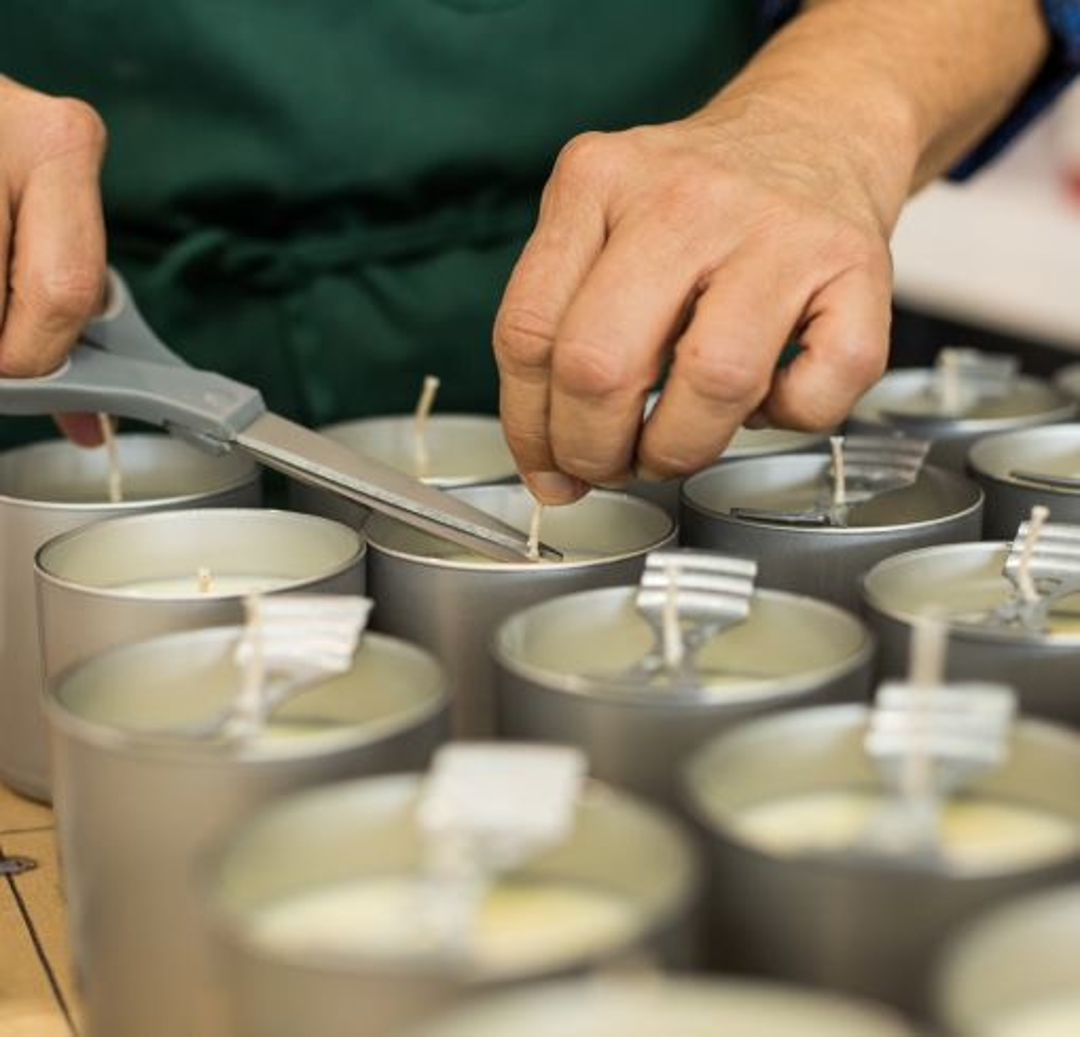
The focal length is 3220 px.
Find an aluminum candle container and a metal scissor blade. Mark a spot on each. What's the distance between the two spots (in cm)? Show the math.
Aluminum candle container: at (663, 718), depth ≈ 61.9 cm
Metal scissor blade: at (380, 489), depth ≈ 78.7 cm
Offset in the image plane ≈ 7.8 cm
Depth offset = 78.7 - 61.9 = 16.8 cm
Total distance = sqrt(offset in the image plane^2 + depth offset^2) = sqrt(7.8^2 + 16.8^2) = 18.5 cm
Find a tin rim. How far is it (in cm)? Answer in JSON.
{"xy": [685, 695], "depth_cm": 61.9}
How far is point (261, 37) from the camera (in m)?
0.98
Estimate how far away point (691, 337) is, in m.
0.74
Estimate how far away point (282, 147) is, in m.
1.00
